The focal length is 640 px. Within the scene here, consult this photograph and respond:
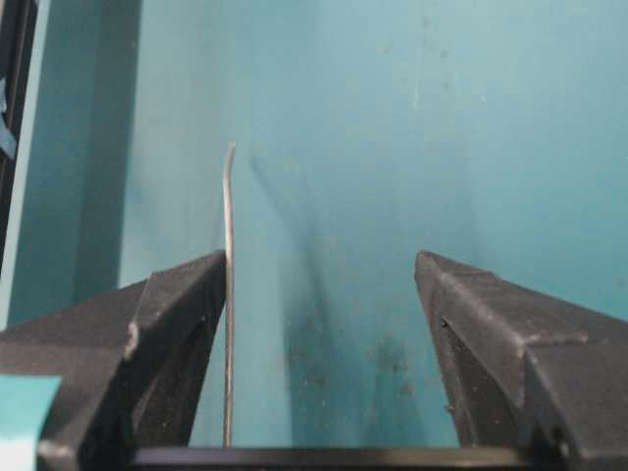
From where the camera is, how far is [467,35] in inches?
8.65

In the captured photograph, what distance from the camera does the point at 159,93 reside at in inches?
8.57

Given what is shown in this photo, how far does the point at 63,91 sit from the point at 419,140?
122 mm

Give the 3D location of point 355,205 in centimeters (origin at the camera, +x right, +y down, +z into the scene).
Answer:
(1.5, -1.2, 20.3)

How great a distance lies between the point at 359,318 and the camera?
0.192 meters

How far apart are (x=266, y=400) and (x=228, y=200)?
64mm

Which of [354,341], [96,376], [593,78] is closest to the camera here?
[96,376]

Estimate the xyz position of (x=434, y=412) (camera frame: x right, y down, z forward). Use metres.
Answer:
(0.036, 0.048, 0.183)

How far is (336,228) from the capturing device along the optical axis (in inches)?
7.91

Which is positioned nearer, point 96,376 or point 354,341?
point 96,376

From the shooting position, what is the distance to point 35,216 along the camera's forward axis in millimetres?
206

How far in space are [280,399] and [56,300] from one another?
0.076 meters

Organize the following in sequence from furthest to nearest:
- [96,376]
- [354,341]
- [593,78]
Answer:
[593,78] → [354,341] → [96,376]

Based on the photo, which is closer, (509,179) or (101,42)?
(509,179)

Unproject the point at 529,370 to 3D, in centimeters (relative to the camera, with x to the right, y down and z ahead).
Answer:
(3.1, 1.8, 9.0)

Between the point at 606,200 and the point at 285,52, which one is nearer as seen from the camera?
the point at 606,200

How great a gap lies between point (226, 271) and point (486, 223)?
0.297 feet

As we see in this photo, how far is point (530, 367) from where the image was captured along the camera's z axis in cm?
9.0

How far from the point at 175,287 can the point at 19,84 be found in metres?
0.114

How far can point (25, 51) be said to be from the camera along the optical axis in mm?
199

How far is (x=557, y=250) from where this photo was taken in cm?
19.6

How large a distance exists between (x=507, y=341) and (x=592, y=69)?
0.152 m

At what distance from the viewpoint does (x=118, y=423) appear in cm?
8.8
